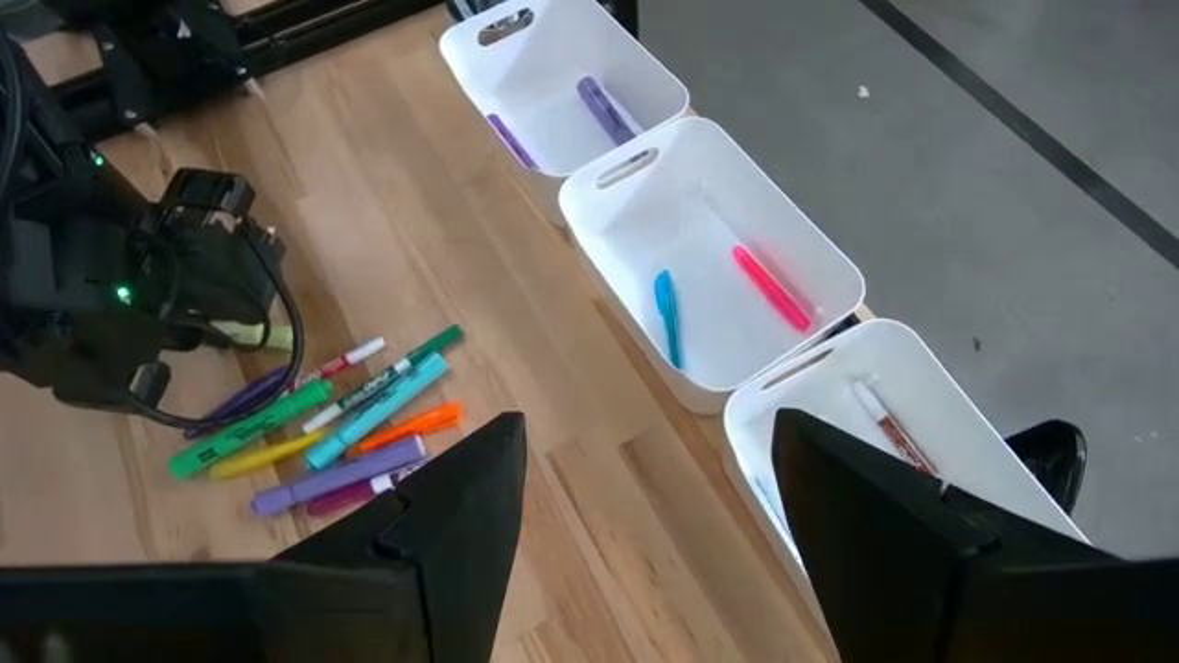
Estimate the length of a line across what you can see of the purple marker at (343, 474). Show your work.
Real span ≈ 12.2 cm
Edges: (253, 508), (422, 446)
Span in pixels = √((422 - 253)² + (508 - 446)²) = 180 px
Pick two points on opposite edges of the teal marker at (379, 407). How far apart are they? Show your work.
Real span ≈ 11.9 cm
Edges: (308, 465), (442, 358)
Span in pixels = √((442 - 308)² + (465 - 358)²) = 171 px
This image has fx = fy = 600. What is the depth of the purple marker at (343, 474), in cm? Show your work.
Distance = focal length · real span / span in pixels = 600 · 12.2 / 180 = 40.7 cm
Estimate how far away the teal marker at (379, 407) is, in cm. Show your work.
Distance = focal length · real span / span in pixels = 600 · 11.9 / 171 = 41.8 cm
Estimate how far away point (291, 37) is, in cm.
60.9
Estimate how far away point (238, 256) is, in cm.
37.9
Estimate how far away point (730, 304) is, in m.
0.472
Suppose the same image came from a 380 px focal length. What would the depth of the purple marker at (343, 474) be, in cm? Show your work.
Distance = focal length · real span / span in pixels = 380 · 12.2 / 180 = 25.8 cm
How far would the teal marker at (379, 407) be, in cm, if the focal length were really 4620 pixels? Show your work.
Distance = focal length · real span / span in pixels = 4620 · 11.9 / 171 = 321.5 cm
